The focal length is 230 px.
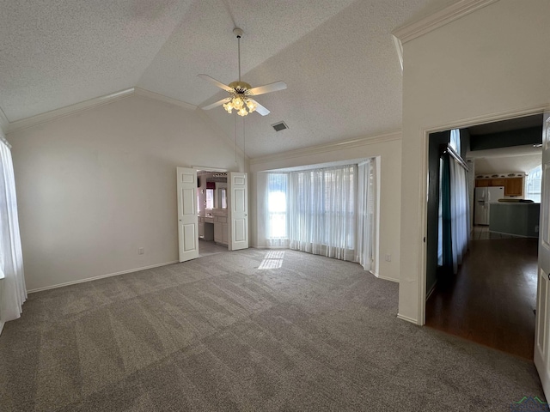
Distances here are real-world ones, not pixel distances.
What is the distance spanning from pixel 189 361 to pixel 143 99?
182 inches

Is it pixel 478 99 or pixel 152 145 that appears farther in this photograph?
pixel 152 145

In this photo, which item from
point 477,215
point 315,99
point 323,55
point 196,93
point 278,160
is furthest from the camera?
point 477,215

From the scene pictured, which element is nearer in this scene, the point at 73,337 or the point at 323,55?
the point at 73,337

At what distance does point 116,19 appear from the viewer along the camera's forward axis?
6.73ft

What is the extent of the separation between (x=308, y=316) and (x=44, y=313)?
128 inches

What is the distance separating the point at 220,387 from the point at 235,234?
14.4 feet

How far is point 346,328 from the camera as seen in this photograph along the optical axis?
2441 millimetres

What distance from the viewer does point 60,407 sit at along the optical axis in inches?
61.6

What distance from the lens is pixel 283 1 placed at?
88.9 inches

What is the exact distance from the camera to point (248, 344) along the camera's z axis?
2191mm

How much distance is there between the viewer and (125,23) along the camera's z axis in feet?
7.10

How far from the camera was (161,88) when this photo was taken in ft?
14.1

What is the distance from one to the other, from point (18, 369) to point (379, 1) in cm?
459

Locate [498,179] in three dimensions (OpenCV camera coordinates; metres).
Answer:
(8.92, -1.05, 9.20)

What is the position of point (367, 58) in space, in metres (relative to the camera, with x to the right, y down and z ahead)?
(1.14, -1.81, 2.83)

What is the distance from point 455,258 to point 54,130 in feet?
23.4

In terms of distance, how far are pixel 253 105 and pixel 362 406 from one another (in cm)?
283

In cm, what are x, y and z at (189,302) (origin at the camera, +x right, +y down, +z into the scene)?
(-115, 130, 309)

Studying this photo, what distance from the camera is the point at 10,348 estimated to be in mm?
2199

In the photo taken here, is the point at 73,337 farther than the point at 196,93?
No

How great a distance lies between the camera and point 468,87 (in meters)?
2.10

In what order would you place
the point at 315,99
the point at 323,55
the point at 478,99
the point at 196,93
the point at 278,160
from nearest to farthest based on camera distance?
the point at 478,99 → the point at 323,55 → the point at 315,99 → the point at 196,93 → the point at 278,160
